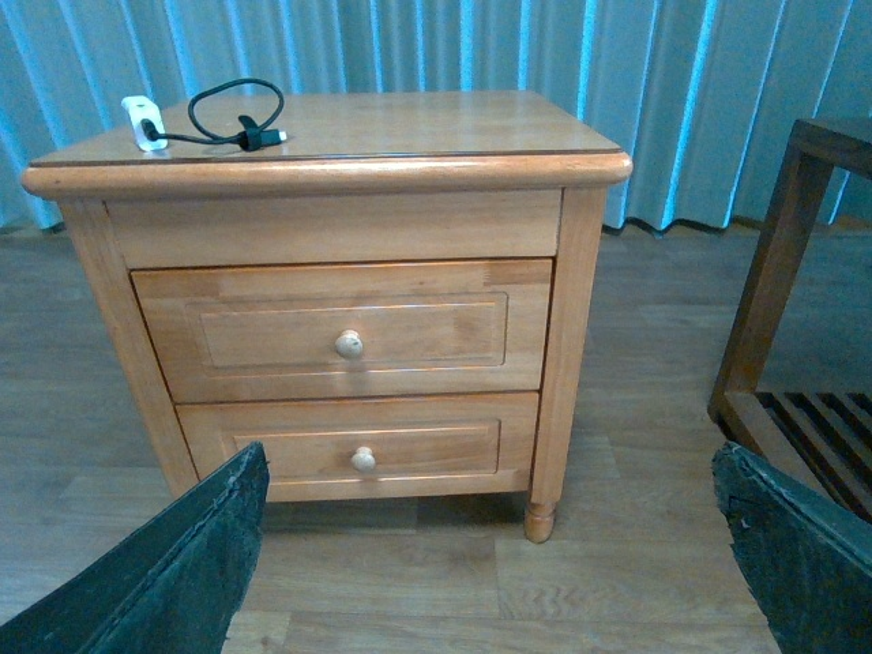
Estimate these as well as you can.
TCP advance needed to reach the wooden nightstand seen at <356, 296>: 14.4 inches
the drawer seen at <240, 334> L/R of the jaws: left
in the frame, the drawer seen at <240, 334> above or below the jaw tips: above
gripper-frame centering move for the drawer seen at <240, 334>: 7.6 inches left, 7.3 inches down
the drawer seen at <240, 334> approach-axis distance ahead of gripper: 14.2 inches
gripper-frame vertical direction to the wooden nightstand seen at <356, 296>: down
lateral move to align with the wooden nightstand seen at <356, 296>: 3.2 inches left
